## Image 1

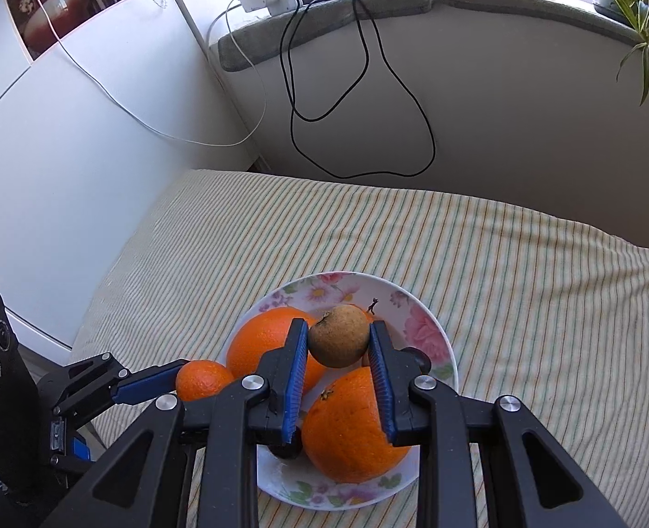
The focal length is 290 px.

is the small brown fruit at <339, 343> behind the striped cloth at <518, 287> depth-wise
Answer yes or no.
no

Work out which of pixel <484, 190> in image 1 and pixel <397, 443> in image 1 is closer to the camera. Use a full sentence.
For pixel <484, 190> in image 1 versus pixel <397, 443> in image 1, closer to the camera is pixel <397, 443> in image 1.

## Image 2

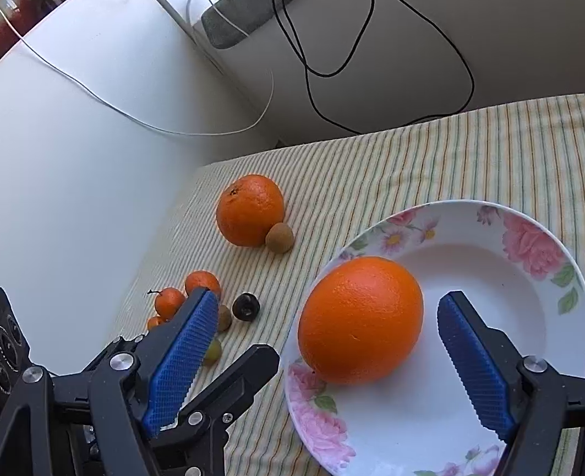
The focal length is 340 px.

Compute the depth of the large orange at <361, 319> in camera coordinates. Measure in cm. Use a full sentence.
The large orange at <361, 319> appears at a camera distance of 15.7 centimeters.

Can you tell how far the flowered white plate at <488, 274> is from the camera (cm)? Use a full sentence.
From the viewpoint of this photo, the flowered white plate at <488, 274> is 17.7 centimeters away.

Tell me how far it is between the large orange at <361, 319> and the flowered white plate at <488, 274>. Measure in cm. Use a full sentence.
The vector from the large orange at <361, 319> to the flowered white plate at <488, 274> has a length of 8.6 centimeters.

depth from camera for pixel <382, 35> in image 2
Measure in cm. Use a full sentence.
From the lens, pixel <382, 35> in image 2 is about 40.2 centimeters away.

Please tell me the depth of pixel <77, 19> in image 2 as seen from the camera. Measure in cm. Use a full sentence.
Pixel <77, 19> in image 2 lies at roughly 38.2 centimeters from the camera.

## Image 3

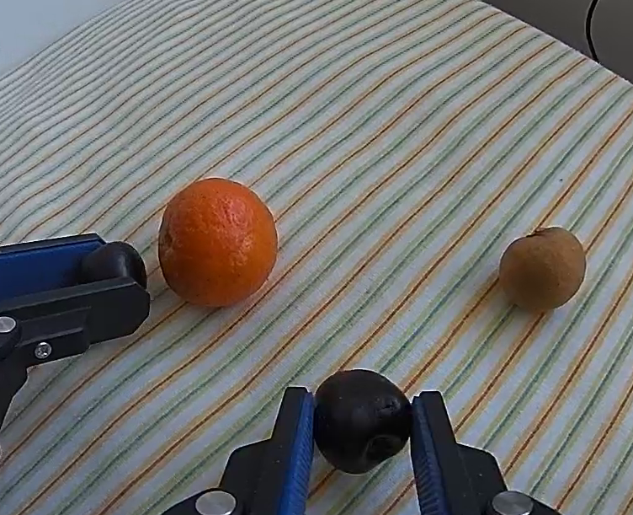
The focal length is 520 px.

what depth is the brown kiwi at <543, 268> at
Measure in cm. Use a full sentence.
The depth of the brown kiwi at <543, 268> is 14.2 centimeters.

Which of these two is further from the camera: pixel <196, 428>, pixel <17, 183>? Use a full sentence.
Of pixel <196, 428> and pixel <17, 183>, the one farther from the camera is pixel <17, 183>.

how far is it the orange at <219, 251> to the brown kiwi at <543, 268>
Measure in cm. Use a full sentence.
A string stretched from the orange at <219, 251> to the brown kiwi at <543, 268> would measure 9.5 centimeters.

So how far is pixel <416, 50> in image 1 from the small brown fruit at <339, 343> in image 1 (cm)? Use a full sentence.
Measured in 3D, the distance from pixel <416, 50> in image 1 to the small brown fruit at <339, 343> in image 1 is 38.9 centimeters.

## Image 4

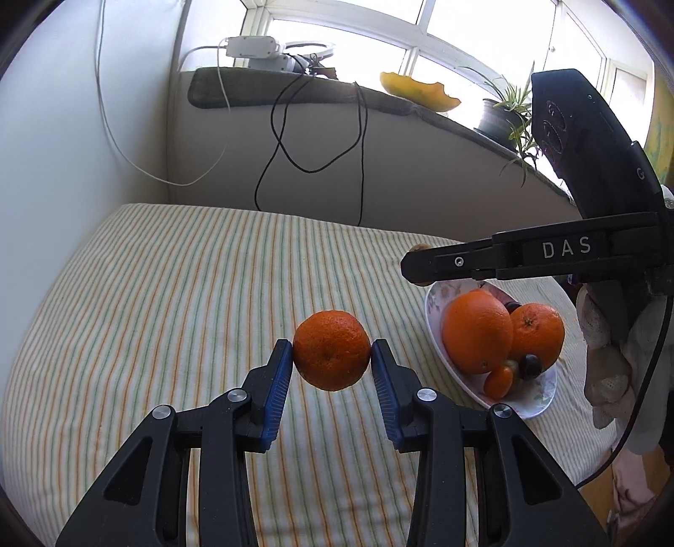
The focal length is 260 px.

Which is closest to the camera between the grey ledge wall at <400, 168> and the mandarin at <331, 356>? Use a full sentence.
Between the grey ledge wall at <400, 168> and the mandarin at <331, 356>, the one that comes first in depth is the mandarin.

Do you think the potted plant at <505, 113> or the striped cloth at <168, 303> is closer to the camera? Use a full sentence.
Looking at the potted plant at <505, 113> and the striped cloth at <168, 303>, what sits nearer the lens is the striped cloth.

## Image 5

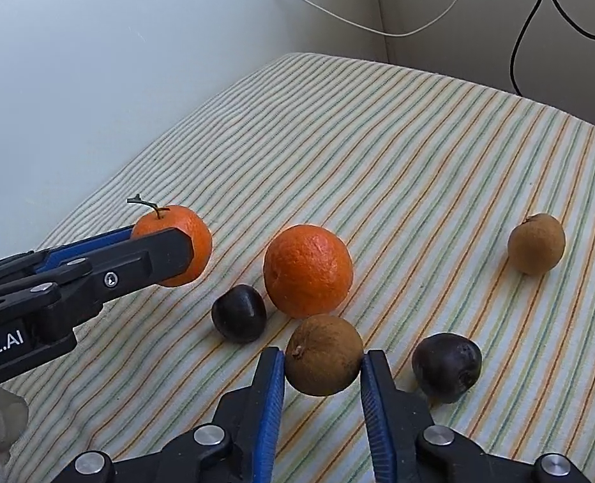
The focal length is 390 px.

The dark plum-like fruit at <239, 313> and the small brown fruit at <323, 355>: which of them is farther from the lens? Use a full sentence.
Between the small brown fruit at <323, 355> and the dark plum-like fruit at <239, 313>, the one that lies farther from the camera is the dark plum-like fruit.

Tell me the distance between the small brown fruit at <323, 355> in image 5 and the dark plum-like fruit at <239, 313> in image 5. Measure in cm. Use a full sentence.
The segment joining the small brown fruit at <323, 355> in image 5 and the dark plum-like fruit at <239, 313> in image 5 has a length of 6.5 centimeters.

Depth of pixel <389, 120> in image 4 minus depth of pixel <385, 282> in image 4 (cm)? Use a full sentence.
The range offset of pixel <389, 120> in image 4 beyond pixel <385, 282> in image 4 is 13.7 centimeters.

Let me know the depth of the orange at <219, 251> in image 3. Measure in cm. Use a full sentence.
Seen from the camera, the orange at <219, 251> in image 3 lies at a depth of 14.9 centimeters.

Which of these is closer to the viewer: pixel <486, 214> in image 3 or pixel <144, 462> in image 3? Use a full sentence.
Measured from the camera, the closer of pixel <486, 214> in image 3 and pixel <144, 462> in image 3 is pixel <144, 462> in image 3.

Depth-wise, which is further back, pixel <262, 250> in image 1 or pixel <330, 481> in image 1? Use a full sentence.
Of pixel <262, 250> in image 1 and pixel <330, 481> in image 1, the more remote from the camera is pixel <262, 250> in image 1.

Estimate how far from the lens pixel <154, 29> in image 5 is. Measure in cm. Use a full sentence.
Measured from the camera, pixel <154, 29> in image 5 is 28.1 centimeters away.

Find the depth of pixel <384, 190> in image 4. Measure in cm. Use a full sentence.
Pixel <384, 190> in image 4 is at a depth of 51.9 centimeters.

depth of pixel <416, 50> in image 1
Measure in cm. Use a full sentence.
Along the camera's viewing axis, pixel <416, 50> in image 1 is 29.5 centimeters out.

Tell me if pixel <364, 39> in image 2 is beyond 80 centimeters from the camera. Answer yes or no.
no

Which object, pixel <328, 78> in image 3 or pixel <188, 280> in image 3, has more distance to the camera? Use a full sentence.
Between pixel <328, 78> in image 3 and pixel <188, 280> in image 3, the one lying at greater depth is pixel <328, 78> in image 3.

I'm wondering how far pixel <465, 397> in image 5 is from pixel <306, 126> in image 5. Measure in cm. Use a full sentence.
Going straight from pixel <306, 126> in image 5 to pixel <465, 397> in image 5 covers 20.6 centimeters.

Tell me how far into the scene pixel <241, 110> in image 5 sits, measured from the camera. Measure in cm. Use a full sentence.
The distance from the camera to pixel <241, 110> in image 5 comes out to 31.0 centimeters.

